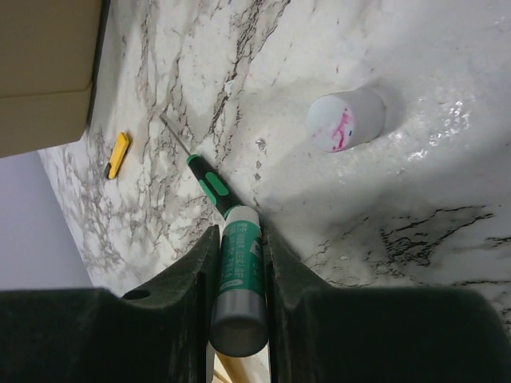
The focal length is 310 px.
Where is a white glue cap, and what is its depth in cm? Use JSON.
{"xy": [345, 118], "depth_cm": 10.1}
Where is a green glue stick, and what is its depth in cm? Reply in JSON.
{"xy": [239, 279], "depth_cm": 11.1}
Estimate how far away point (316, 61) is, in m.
0.12
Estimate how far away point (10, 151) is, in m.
0.34
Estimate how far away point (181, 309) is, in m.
0.06
